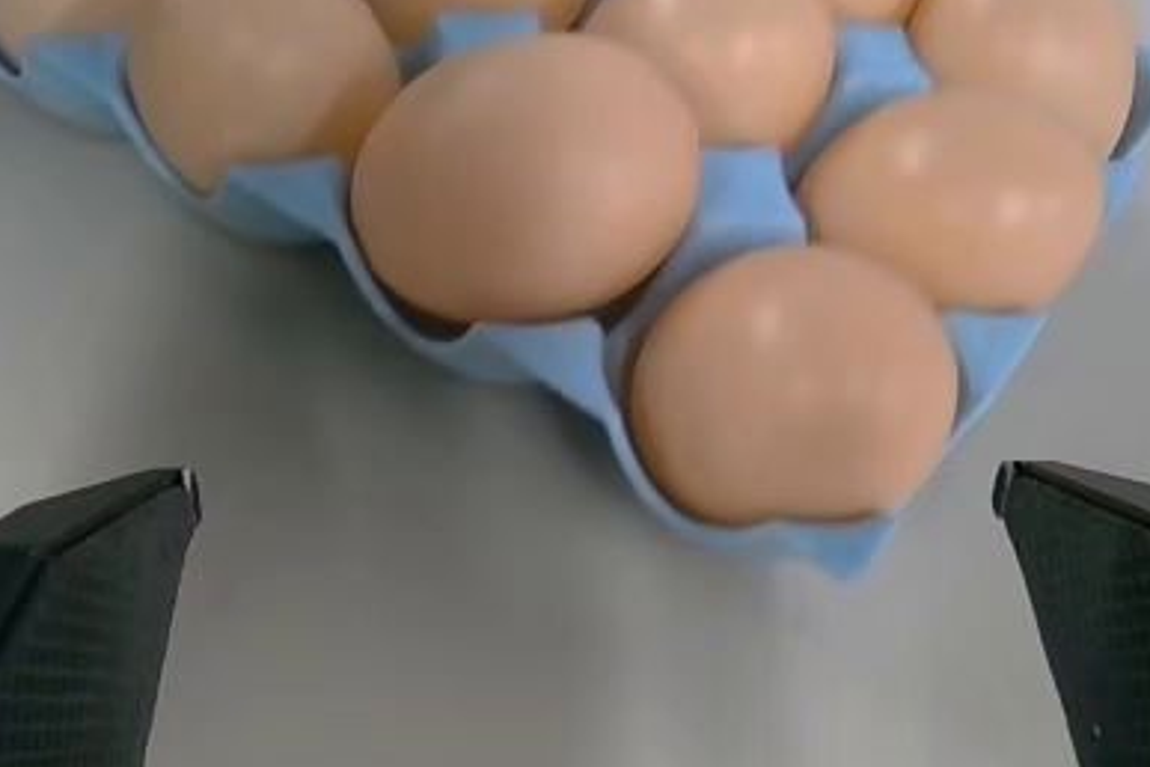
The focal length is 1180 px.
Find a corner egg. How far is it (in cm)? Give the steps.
Location: (260, 57)
Endpoints: (128, 84), (378, 31)
Size in the image = √((378 − 128)² + (84 − 31)²) = 256 px
True size ≈ 3.8 cm
Depth = focal length × true size / size in the image = 1180 × 3.8 / 256 = 17.5 cm
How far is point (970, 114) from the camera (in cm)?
17.4
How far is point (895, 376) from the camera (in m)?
0.14
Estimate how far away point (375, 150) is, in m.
0.16
